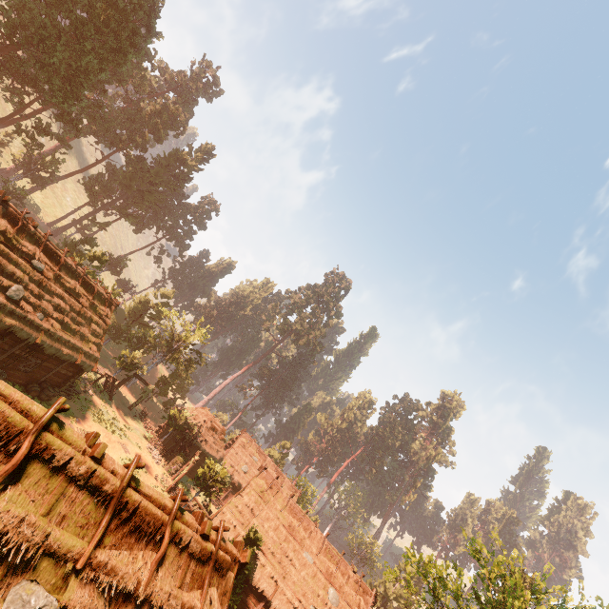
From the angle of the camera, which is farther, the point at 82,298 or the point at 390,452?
the point at 390,452

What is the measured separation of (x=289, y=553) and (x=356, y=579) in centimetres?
583

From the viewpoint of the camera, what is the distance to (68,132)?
4344 centimetres

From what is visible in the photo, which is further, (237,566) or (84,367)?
(84,367)

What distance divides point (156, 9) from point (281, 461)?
230 feet

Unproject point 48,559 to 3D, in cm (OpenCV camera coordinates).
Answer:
(-476, 474, 565)

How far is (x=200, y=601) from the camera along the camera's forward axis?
7.88 metres

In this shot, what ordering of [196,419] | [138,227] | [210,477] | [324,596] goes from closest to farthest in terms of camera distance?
[324,596]
[210,477]
[196,419]
[138,227]

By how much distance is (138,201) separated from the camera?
57.7 meters

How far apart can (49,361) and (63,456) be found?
20.7 meters

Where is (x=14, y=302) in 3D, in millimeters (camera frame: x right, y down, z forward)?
(-17188, -141, 18062)

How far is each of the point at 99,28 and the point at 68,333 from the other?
33441 millimetres

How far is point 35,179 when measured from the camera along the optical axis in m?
44.0

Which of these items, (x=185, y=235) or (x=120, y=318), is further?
(x=185, y=235)

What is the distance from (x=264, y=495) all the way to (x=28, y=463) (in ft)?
76.2

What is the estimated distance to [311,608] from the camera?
66.8 feet

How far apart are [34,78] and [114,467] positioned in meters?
45.7

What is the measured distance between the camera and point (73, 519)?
20.3ft

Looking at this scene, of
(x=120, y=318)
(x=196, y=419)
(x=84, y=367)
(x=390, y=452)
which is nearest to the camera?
(x=84, y=367)

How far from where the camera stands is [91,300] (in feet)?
80.6

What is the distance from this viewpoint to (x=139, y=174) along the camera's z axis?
53250 mm

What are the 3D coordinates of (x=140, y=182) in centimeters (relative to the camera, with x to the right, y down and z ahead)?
(-3005, -2239, 5575)

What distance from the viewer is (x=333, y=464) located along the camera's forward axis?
75.8 m
